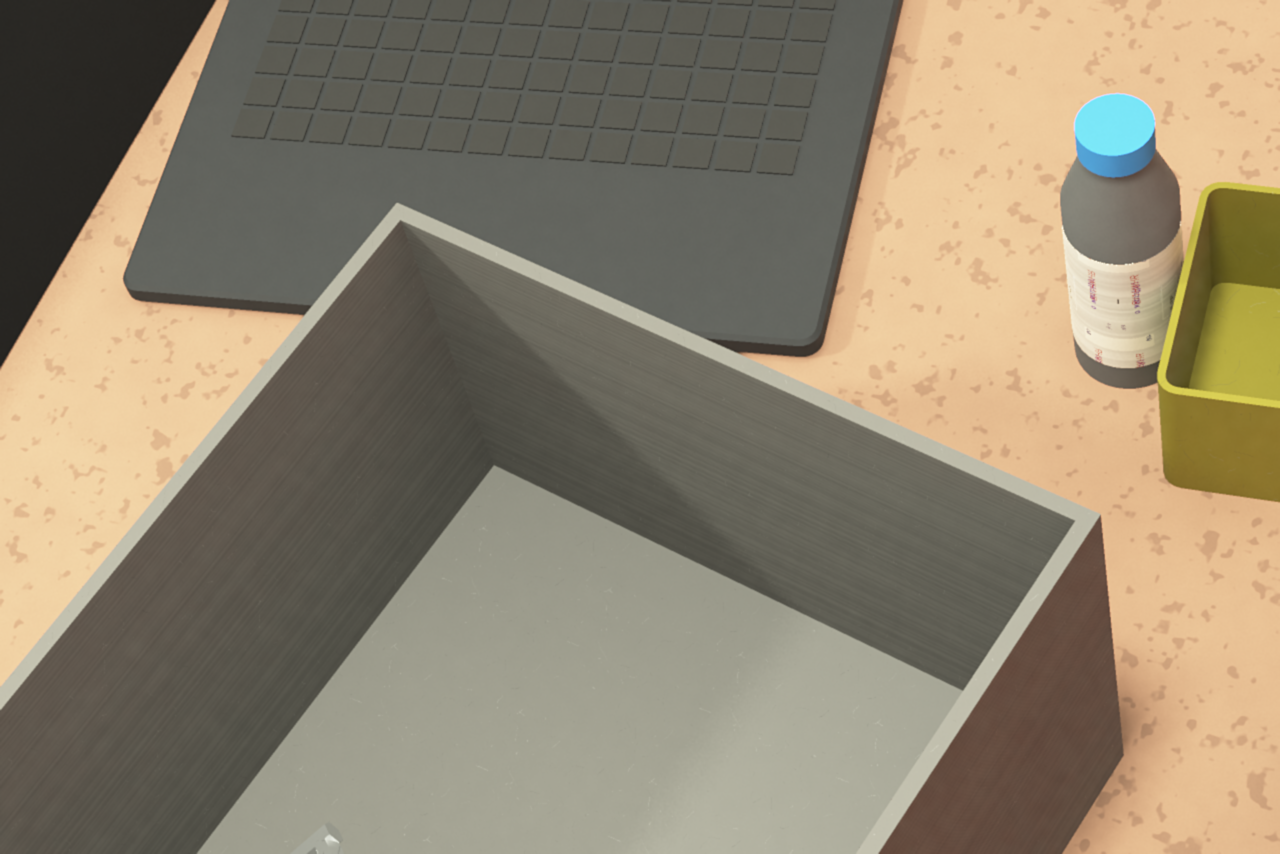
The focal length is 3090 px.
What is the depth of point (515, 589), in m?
1.25
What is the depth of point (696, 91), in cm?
137.5
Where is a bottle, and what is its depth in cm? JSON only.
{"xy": [1120, 242], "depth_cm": 118.1}
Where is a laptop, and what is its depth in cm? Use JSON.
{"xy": [532, 151], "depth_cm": 137.2}
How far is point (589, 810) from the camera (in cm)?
119.1
